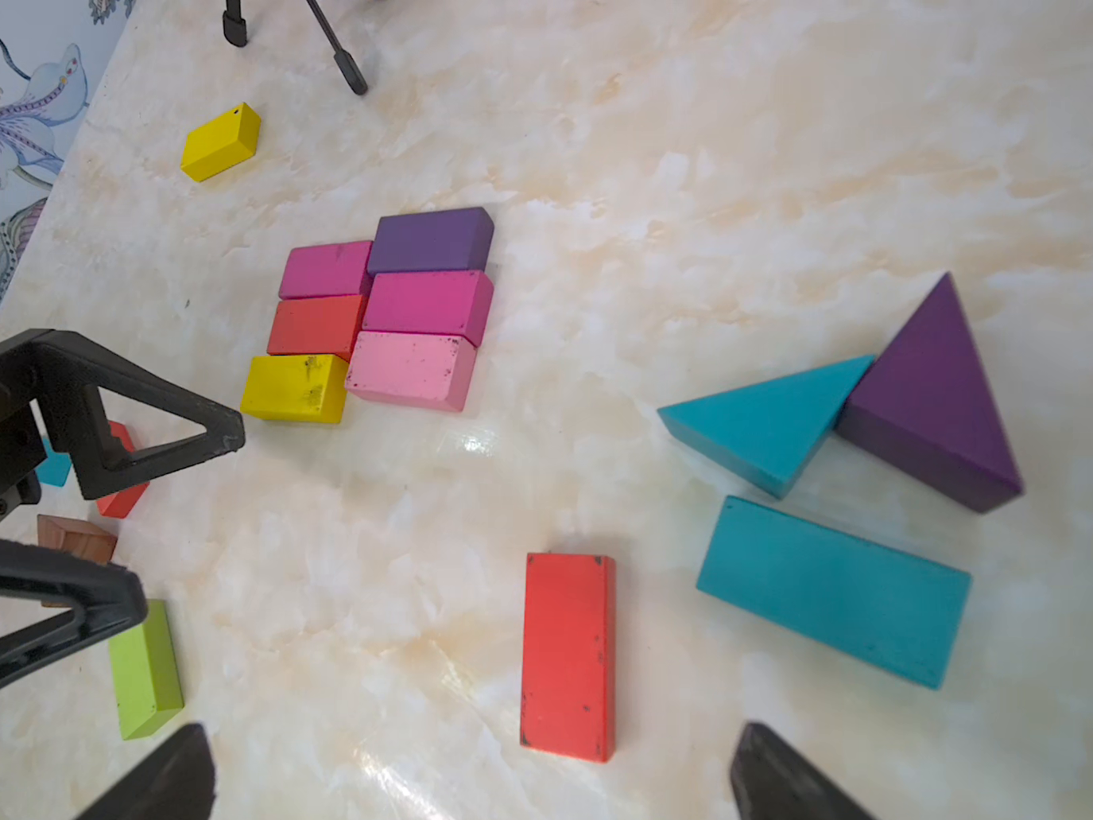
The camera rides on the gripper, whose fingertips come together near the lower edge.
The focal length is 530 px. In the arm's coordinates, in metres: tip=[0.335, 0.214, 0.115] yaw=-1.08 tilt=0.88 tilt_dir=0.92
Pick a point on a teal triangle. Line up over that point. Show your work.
Teal triangle: pixel (765, 422)
Spot straight below the gripper: (599, 712)
Error right in the image ≈ 0.057 m
Error up in the image ≈ 0.076 m
Image right, in the arm's axes = (cos(yaw), sin(yaw)) = (cos(-1.08), sin(-1.08)) = (0.471, -0.882)
Image up, in the arm's axes = (-sin(yaw), cos(yaw)) = (0.882, 0.471)
Move = error right × image right + error up × image up = 0.057 × (0.471, -0.882) + 0.076 × (0.882, 0.471) = (0.094, -0.014) m
Goal = tip + move = (0.335, 0.214) + (0.094, -0.014) = (0.429, 0.200) m
Length of the move = √(0.094² + (-0.014)²) = 0.095 m
Already lined up (within 0.02 m)? 0.095 ≥ 0.02, so no
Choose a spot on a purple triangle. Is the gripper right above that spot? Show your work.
Purple triangle: pixel (930, 404)
Spot straight below the gripper: (599, 712)
Error right in the image ≈ 0.096 m
Error up in the image ≈ 0.075 m
Image right, in the arm's axes = (cos(yaw), sin(yaw)) = (cos(-1.08), sin(-1.08)) = (0.471, -0.882)
Image up, in the arm's axes = (-sin(yaw), cos(yaw)) = (0.882, 0.471)
Move = error right × image right + error up × image up = 0.096 × (0.471, -0.882) + 0.075 × (0.882, 0.471) = (0.111, -0.049) m
Goal = tip + move = (0.335, 0.214) + (0.111, -0.049) = (0.446, 0.165) m
Length of the move = √(0.111² + (-0.049)²) = 0.121 m
Lined up (within 0.02 m)? 0.121 ≥ 0.02, so no
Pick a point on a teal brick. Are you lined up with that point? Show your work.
Teal brick: pixel (832, 591)
Spot straight below the gripper: (599, 712)
Error right in the image ≈ 0.068 m
Error up in the image ≈ 0.033 m
Image right, in the arm's axes = (cos(yaw), sin(yaw)) = (cos(-1.08), sin(-1.08)) = (0.471, -0.882)
Image up, in the arm's axes = (-sin(yaw), cos(yaw)) = (0.882, 0.471)
Move = error right × image right + error up × image up = 0.068 × (0.471, -0.882) + 0.033 × (0.882, 0.471) = (0.061, -0.044) m
Goal = tip + move = (0.335, 0.214) + (0.061, -0.044) = (0.396, 0.170) m
Length of the move = √(0.061² + (-0.044)²) = 0.075 m
Lined up (within 0.02 m)? 0.075 ≥ 0.02, so no
